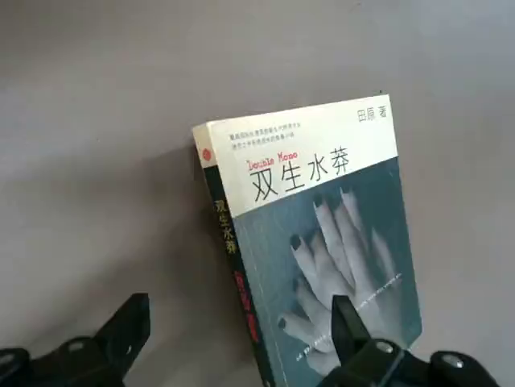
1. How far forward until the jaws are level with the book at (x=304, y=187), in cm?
The book at (x=304, y=187) is 4.7 cm ahead.
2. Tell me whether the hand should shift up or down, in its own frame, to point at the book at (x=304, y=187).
It's up.
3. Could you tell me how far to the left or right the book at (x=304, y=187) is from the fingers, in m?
Roughly 0.036 m right.
